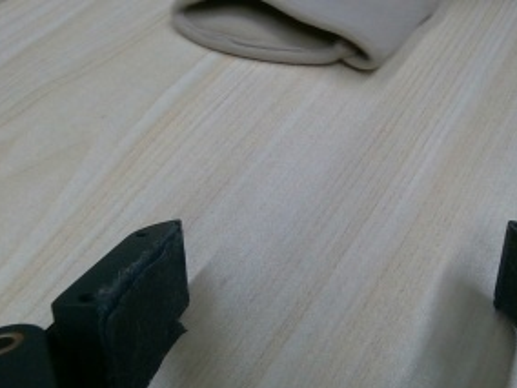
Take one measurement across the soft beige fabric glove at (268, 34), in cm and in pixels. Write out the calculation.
True span ≈ 8.8 cm
Edge pixels: (182, 34), (410, 34)
Apparent span = 410 − 182 = 228 px
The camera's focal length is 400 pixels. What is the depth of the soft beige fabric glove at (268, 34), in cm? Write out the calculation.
Depth = focal length × true span / apparent span = 400 × 8.8 / 228 = 15.4 cm
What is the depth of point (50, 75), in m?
0.142
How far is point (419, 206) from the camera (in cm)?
11.7
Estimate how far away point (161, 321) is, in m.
0.077
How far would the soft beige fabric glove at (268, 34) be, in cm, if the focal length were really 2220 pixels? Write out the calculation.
Depth = focal length × true span / apparent span = 2220 × 8.8 / 228 = 85.7 cm
